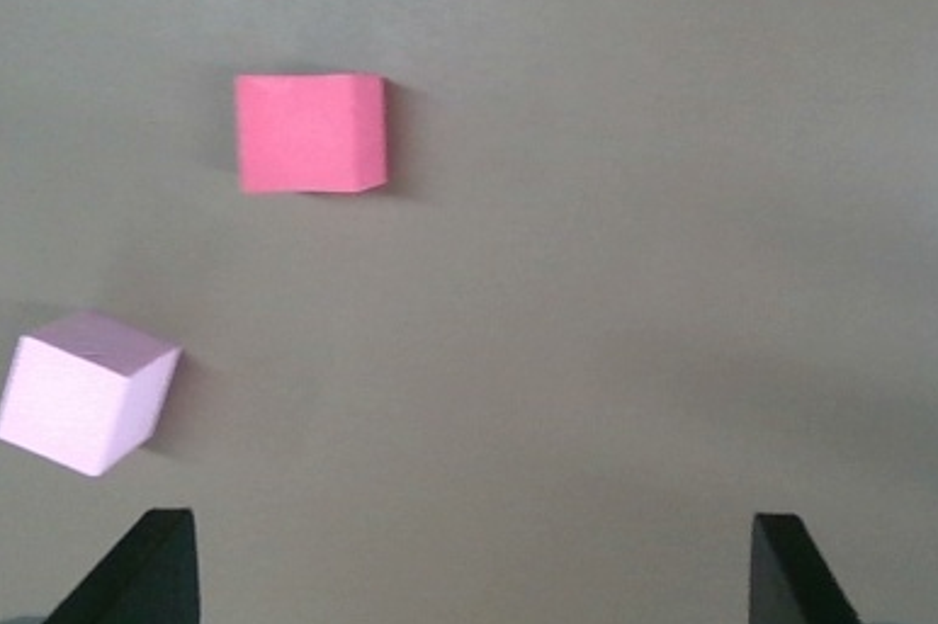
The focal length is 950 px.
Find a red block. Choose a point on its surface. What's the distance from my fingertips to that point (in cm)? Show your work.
Where the fingertips would meet: pixel (473, 567), depth ≈ 16.4 cm
Red block: pixel (312, 129), depth ≈ 46.6 cm
Ahead = object depth − fingertip depth = 46.6 − 16.4 = 30.2 cm
Right of the fingertips ≈ -9.9 cm
Down from the fingertips ≈ -10.3 cm
Total distance = √(ahead² + right² + down²) = √(30.2² + (-9.9)² + (-10.3)²) = 33.4 cm
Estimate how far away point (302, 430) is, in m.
0.547
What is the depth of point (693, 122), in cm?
50.9
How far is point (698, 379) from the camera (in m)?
0.524
